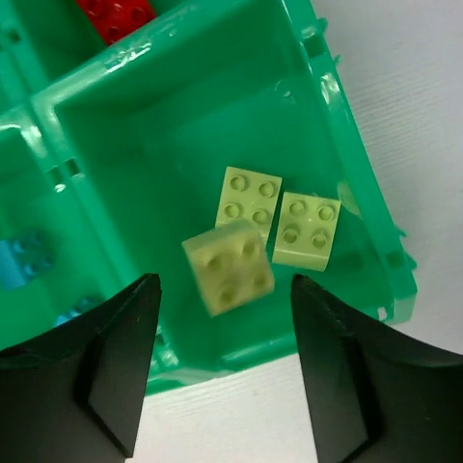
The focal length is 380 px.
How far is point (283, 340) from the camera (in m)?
0.205
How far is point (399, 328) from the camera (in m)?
0.237
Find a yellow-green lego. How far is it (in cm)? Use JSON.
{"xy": [308, 217], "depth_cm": 21.1}
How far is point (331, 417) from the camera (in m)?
0.092
